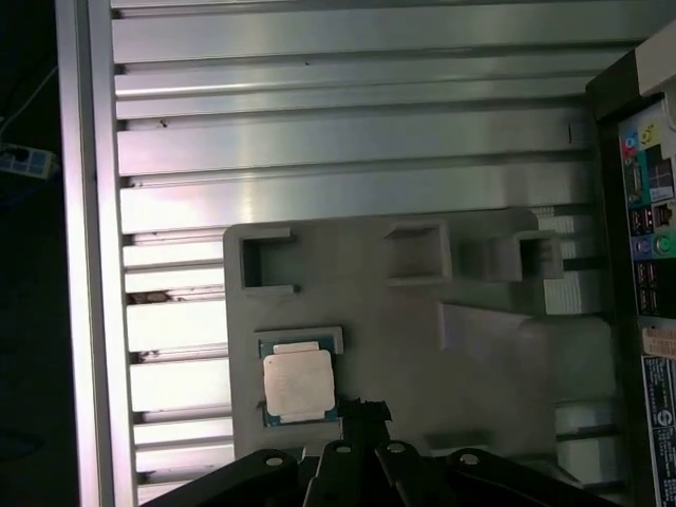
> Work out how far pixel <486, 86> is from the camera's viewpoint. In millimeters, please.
~299 mm
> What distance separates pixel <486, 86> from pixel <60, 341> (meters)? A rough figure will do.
~1.16 m
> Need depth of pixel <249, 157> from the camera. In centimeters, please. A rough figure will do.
~29 cm
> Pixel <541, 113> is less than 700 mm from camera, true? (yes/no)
yes
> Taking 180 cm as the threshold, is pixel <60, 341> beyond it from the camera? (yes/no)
no
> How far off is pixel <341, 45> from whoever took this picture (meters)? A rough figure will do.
~0.29 m
